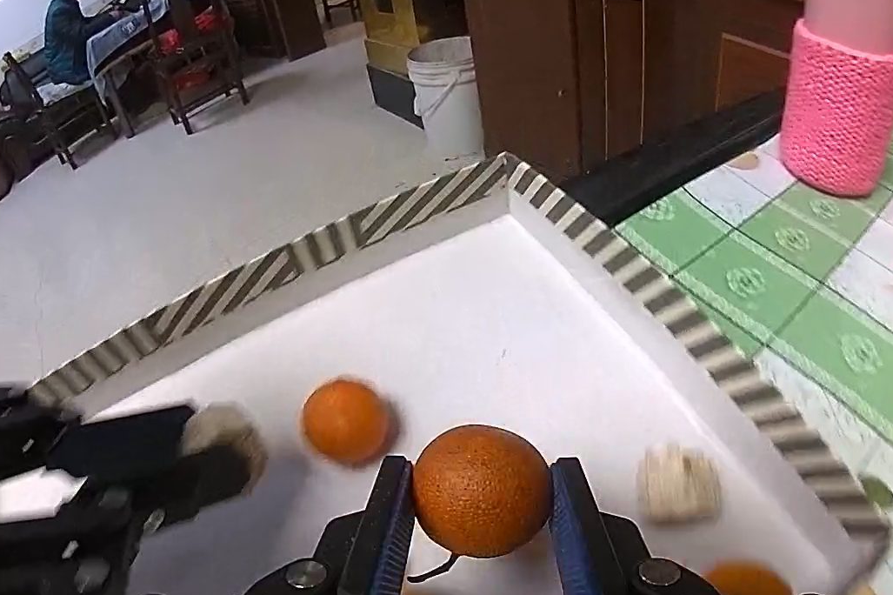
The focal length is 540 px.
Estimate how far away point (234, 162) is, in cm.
208.1
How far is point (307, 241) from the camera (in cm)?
21.1
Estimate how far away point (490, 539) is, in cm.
10.3
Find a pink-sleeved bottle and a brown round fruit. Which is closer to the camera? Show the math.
Pink-sleeved bottle: at (852, 63), depth ~ 21.1 cm
Brown round fruit: at (480, 479), depth ~ 10.4 cm
Compare the depths: 10.4 < 21.1
Answer: brown round fruit
